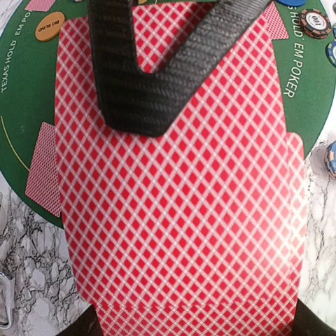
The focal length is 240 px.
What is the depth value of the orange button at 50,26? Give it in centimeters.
26.1 centimeters, roughly.
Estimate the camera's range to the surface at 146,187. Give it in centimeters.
Depth: 5.7 centimeters.
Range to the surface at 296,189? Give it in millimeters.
53 millimeters from the camera.
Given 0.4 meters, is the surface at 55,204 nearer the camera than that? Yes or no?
Yes.
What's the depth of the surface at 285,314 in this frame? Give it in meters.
Its depth is about 0.056 meters.
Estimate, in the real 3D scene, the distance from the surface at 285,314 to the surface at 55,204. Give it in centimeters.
Looks like 23.5 centimeters.
